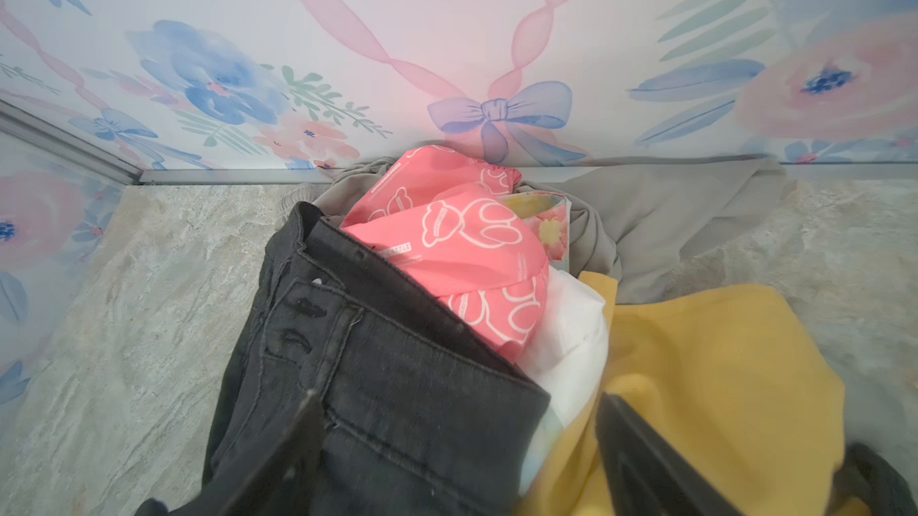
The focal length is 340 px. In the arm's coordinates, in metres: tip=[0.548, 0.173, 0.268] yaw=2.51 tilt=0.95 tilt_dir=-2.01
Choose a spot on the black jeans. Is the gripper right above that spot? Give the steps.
Black jeans: pixel (432, 412)
Spot straight below the gripper: (500, 406)
Error right in the picture ≈ -0.032 m
Error up in the picture ≈ -0.001 m
Picture right, in the arm's axes = (cos(yaw), sin(yaw)) = (cos(2.51), sin(2.51)) = (-0.807, 0.590)
Picture up, in the arm's axes = (-sin(yaw), cos(yaw)) = (-0.590, -0.807)
Move = error right · picture right + error up · picture up = -0.032 · (-0.807, 0.590) + (-0.001) · (-0.590, -0.807) = (0.026, -0.018) m
Goal = tip + move = (0.548, 0.173) + (0.026, -0.018) = (0.574, 0.155) m
Length of the move = √(0.026² + (-0.018)²) = 0.032 m
Lined up (within 0.02 m)? 0.032 ≥ 0.02, so no
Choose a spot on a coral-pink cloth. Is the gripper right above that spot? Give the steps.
Coral-pink cloth: pixel (432, 218)
Spot straight below the gripper: (500, 406)
Error right in the picture ≈ -0.040 m
Error up in the picture ≈ 0.104 m
Picture right, in the arm's axes = (cos(yaw), sin(yaw)) = (cos(2.51), sin(2.51)) = (-0.807, 0.590)
Picture up, in the arm's axes = (-sin(yaw), cos(yaw)) = (-0.590, -0.807)
Move = error right · picture right + error up · picture up = -0.040 · (-0.807, 0.590) + 0.104 · (-0.590, -0.807) = (-0.029, -0.108) m
Goal = tip + move = (0.548, 0.173) + (-0.029, -0.108) = (0.519, 0.065) m
Length of the move = √((-0.029)² + (-0.108)²) = 0.112 m
Lined up (within 0.02 m)? 0.112 ≥ 0.02, so no
